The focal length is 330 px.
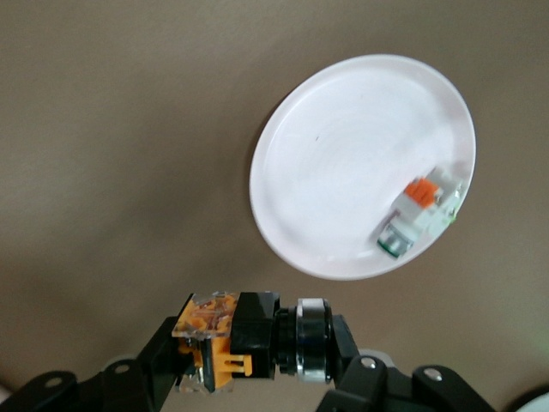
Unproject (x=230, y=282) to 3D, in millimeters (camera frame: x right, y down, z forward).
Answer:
(-43, 70, 310)

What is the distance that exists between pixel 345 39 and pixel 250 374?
22.4 cm

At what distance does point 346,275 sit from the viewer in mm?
302

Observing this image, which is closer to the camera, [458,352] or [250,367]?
[250,367]

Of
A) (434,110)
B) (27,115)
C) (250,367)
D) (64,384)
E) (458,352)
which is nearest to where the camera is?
(64,384)

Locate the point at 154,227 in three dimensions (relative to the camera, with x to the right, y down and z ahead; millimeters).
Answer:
(-102, 16, 277)

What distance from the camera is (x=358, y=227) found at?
0.300 meters

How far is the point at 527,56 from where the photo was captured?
0.261m

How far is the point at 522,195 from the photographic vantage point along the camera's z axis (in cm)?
31.5

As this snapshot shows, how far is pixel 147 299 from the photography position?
0.306m

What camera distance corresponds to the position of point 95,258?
0.282 metres

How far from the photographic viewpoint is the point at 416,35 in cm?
24.3

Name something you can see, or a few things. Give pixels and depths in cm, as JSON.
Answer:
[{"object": "pink plate", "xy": [343, 154], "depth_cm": 27.1}, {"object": "orange switch", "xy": [225, 343], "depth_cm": 13.4}, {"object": "green cap", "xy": [396, 238], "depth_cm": 28.6}]

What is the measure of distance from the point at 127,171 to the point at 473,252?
0.334 m

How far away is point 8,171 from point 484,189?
0.397 m

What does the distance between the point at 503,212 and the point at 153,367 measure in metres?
0.338

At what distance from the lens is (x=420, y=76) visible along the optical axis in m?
0.245

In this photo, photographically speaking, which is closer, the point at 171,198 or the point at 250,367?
the point at 250,367
